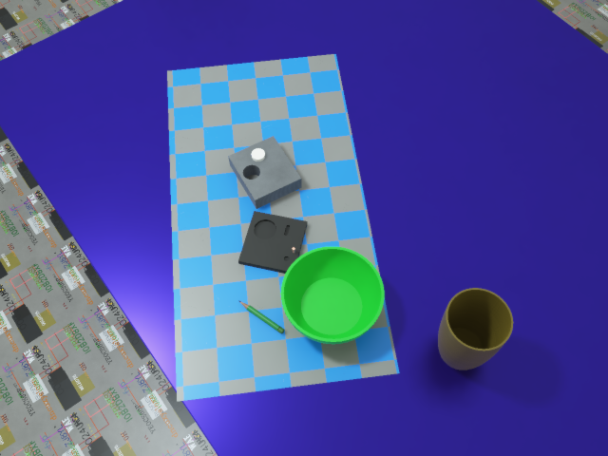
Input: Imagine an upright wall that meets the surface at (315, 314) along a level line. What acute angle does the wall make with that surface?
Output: 90 deg
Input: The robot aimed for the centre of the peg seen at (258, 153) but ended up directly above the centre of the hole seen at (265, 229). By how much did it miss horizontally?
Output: 14.2 cm
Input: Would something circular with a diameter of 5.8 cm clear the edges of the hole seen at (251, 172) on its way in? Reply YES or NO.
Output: NO
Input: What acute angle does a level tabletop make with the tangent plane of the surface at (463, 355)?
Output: 88 deg
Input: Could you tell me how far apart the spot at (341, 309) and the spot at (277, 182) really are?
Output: 25.6 cm
